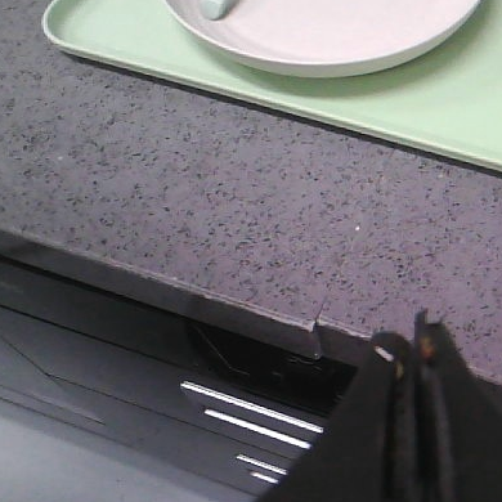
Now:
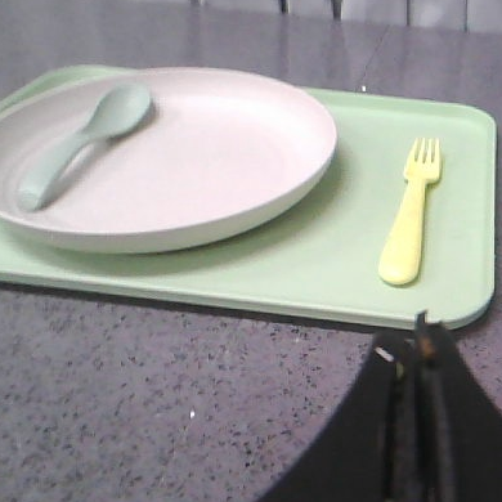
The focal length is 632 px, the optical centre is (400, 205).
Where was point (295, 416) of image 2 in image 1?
[437, 243]
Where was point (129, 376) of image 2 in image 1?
[307, 188]
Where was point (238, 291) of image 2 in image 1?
[392, 122]
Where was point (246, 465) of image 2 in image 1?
[399, 276]
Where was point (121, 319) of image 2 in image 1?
[297, 136]
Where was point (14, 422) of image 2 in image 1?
[226, 215]
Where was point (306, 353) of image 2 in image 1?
[448, 189]
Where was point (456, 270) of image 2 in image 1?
out of view
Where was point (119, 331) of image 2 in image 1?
[295, 146]
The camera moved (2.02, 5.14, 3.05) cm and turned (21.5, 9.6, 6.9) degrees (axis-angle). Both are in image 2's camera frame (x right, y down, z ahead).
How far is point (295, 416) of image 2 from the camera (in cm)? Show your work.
Same point in image 1: (437, 243)
Lens distortion: small
Without the rotation = (437, 243) rotated by (-21.5, -9.6, -6.9) degrees = (348, 501)
Parallax in y = 501 - 416 = 85 px
Pixels from centre = 501 - 205 = 296 px
Depth = (focal length × move down - pixels from centre × move ahead) / parallax = (632 × 5.14 - 296 × 3.05) / 85 = (3248.48 - 902.8) / 85 = 2345.68 / 85 = 27.6 cm
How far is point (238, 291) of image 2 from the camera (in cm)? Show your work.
Same point in image 1: (392, 122)
Lens distortion: small
Without the rotation = (392, 122) rotated by (-21.5, -9.6, -6.9) degrees = (287, 372)
Parallax in y = 372 - 291 = 81 px
Pixels from centre = 372 - 205 = 167 px
Depth = (focal length × move down - pixels from centre × move ahead) / parallax = (632 × 5.14 - 167 × 3.05) / 81 = (3248.48 - 509.35) / 81 = 2739.13 / 81 = 33.8 cm
